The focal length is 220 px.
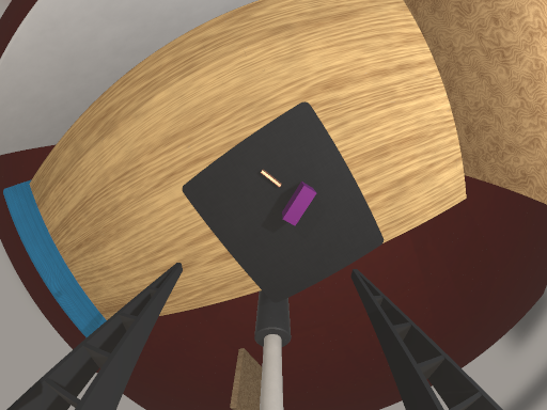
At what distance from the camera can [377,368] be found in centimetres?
184.2

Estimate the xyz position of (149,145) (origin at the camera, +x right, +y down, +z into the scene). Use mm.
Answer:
(-234, -112, 359)

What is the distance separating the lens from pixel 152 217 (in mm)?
402

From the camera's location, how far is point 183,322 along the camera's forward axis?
159.5 cm

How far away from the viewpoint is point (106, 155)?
36.3 cm

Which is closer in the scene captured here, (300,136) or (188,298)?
(300,136)

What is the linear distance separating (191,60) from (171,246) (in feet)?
1.197

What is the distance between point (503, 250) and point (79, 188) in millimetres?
3152

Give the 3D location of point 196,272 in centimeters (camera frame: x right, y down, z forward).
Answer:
(-16.6, 14.6, 43.8)

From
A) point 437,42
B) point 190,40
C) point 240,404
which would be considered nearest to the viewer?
point 190,40

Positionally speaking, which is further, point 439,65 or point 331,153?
point 439,65

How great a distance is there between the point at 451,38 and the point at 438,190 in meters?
0.383

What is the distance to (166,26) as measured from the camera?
0.373 m

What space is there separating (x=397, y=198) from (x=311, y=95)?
0.252 meters

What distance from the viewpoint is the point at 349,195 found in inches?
15.09

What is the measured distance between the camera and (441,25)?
290 millimetres

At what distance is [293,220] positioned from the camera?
359 millimetres

